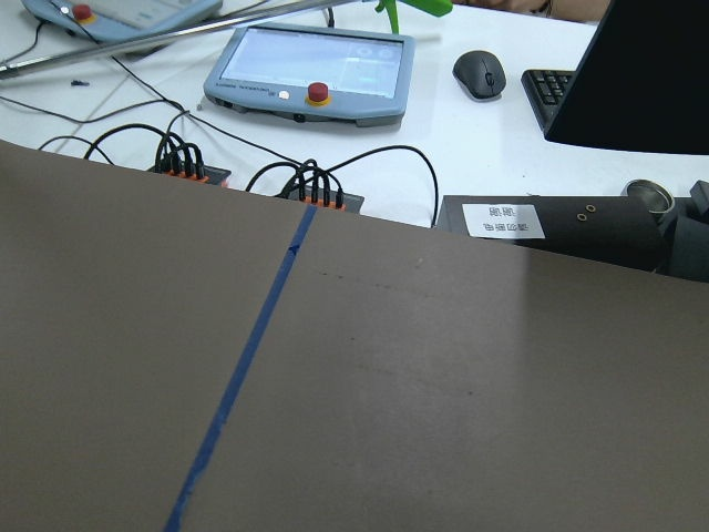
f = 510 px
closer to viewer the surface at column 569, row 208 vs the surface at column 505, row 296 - The surface at column 505, row 296.
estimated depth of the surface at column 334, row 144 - 71.2 cm.
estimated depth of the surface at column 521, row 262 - 47.0 cm.
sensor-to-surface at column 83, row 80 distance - 77.9 cm.
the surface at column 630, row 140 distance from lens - 51.9 cm.
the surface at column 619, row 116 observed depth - 49.5 cm.
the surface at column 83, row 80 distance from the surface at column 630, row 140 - 75.6 cm.
